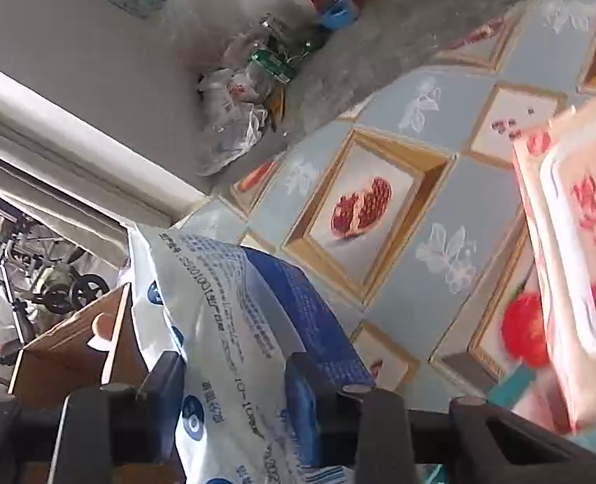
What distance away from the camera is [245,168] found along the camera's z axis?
1.612m

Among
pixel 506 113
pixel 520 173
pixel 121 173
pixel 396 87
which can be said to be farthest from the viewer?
pixel 121 173

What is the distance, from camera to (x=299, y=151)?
1.778 ft

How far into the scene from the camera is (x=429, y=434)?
0.082 meters

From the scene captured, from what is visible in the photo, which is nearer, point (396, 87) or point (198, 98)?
point (396, 87)

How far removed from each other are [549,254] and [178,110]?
1.709 metres

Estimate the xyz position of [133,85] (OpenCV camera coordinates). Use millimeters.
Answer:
(-549, -536, 1673)

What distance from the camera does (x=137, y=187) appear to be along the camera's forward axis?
1.644 metres

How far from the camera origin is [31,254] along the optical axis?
179.4 centimetres

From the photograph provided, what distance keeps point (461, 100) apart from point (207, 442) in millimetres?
355

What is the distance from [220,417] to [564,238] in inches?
7.37

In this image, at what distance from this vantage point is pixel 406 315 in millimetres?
349

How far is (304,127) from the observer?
147.8cm

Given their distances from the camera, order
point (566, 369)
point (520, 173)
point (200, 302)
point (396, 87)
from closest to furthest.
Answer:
point (200, 302) → point (566, 369) → point (520, 173) → point (396, 87)

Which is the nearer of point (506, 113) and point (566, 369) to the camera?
point (566, 369)

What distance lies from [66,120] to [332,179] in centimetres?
123.8

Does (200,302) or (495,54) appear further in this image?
(495,54)

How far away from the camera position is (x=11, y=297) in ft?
5.701

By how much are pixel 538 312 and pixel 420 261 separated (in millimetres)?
103

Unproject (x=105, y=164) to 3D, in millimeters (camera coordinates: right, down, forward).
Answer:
(-592, -242, 1545)

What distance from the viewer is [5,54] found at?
1338 millimetres

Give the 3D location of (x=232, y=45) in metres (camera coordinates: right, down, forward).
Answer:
(-0.213, -0.676, 1.707)

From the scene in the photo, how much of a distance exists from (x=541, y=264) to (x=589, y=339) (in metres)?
0.053
